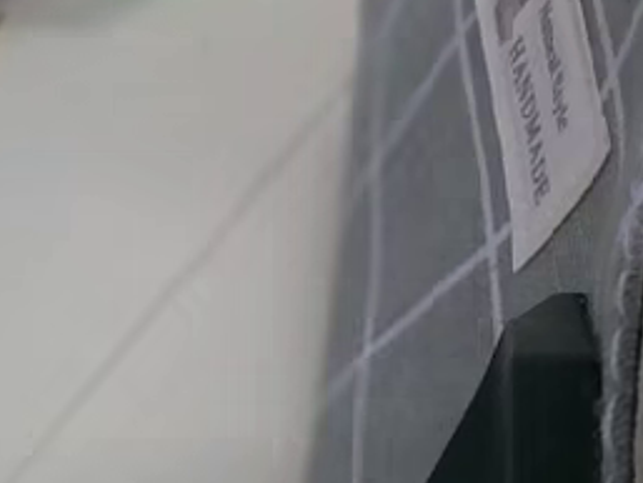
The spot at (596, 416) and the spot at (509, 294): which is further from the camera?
The spot at (509, 294).
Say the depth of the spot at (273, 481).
About 19.0 centimeters.
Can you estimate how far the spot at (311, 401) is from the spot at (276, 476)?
About 1.7 centimeters.
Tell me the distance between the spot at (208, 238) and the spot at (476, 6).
About 13.1 centimeters.
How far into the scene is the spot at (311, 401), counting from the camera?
About 20.1 centimeters.
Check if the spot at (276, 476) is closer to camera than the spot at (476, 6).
No.
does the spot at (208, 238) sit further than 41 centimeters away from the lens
No.
